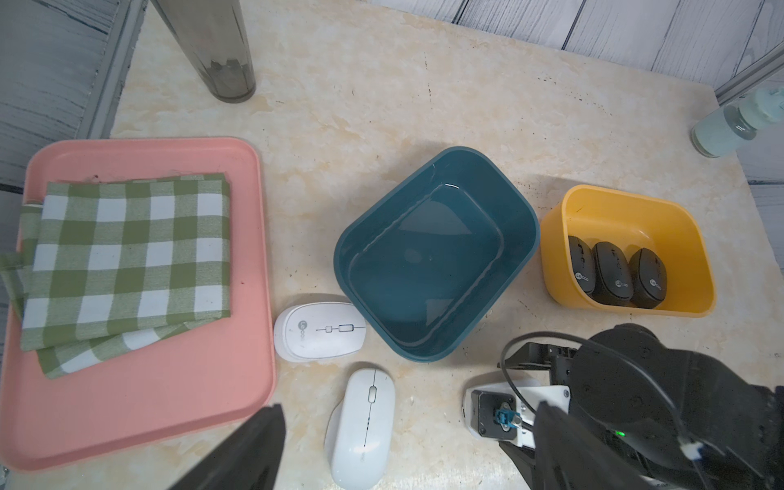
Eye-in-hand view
The gap from the gripper tips to the folded green checked cloth located at 123,258 is around 13.0 in.
The gap from the gripper tips to the pink tray located at 139,403 is around 12.2 in.
The gap from the gripper tips to the blue storage box located at 433,254 is around 11.1 in.
